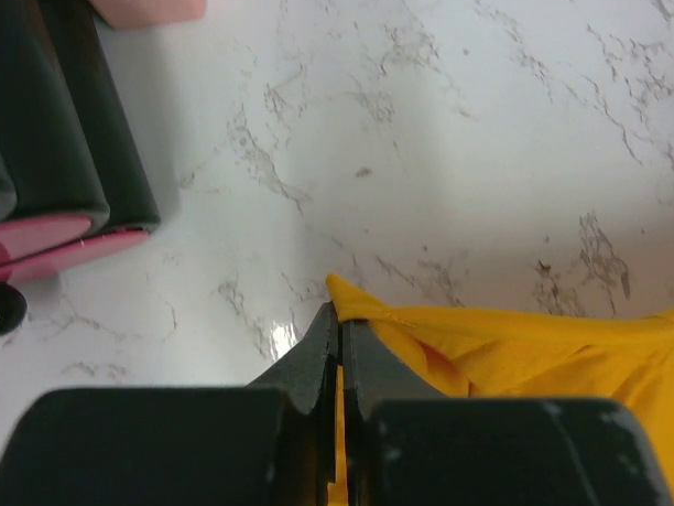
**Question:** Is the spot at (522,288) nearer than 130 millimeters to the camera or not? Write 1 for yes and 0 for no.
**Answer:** 0

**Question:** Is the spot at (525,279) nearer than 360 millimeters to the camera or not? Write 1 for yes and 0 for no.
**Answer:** 1

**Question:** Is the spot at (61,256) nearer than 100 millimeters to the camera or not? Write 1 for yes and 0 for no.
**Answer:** 0

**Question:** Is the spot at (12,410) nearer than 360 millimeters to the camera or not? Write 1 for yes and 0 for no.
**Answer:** 1

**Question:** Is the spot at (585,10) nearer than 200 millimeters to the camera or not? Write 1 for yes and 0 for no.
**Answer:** 0

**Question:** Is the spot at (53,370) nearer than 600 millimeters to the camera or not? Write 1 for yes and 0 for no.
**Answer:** 1

